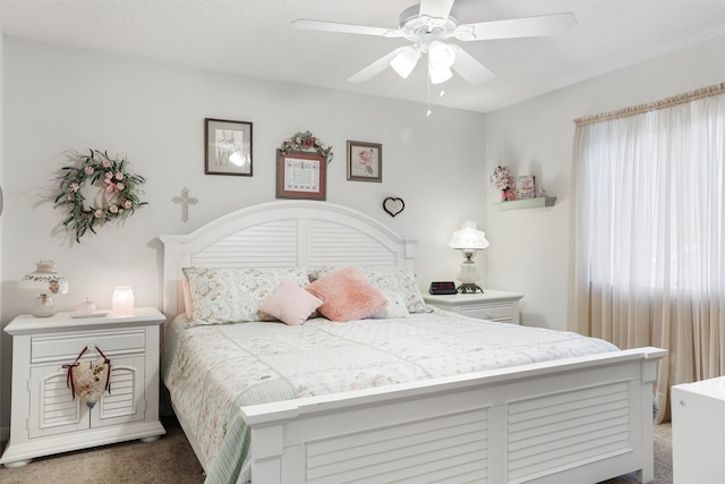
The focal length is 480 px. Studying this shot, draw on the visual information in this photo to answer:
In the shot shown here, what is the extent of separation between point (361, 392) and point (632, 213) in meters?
2.60

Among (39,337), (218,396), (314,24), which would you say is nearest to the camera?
(218,396)

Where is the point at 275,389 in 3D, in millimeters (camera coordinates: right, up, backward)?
(-301, -511, -1680)

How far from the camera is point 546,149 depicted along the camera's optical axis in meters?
4.08

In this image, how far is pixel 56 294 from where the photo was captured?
2812 millimetres

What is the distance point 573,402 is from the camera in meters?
2.13

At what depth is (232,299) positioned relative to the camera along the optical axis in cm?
304

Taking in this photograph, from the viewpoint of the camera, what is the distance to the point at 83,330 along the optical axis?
274 centimetres

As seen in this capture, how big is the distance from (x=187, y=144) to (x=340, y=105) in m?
1.27

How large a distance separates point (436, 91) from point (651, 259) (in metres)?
2.05

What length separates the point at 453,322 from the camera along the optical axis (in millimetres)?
3027

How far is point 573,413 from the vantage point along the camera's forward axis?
83.5 inches

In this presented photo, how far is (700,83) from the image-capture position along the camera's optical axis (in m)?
2.99

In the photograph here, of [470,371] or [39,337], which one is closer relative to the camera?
[470,371]

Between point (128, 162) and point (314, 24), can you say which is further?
point (128, 162)

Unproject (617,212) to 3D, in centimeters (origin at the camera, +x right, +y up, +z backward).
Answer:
(182, 21, -346)

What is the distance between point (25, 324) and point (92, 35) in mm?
1755

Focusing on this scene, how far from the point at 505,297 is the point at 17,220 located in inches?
139

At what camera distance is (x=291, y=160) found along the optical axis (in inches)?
149

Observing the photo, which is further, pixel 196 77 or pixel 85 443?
pixel 196 77

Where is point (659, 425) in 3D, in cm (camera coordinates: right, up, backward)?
(189, -117, -307)

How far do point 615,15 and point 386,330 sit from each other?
7.10 feet

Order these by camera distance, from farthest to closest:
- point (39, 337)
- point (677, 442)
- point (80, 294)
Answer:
1. point (80, 294)
2. point (39, 337)
3. point (677, 442)
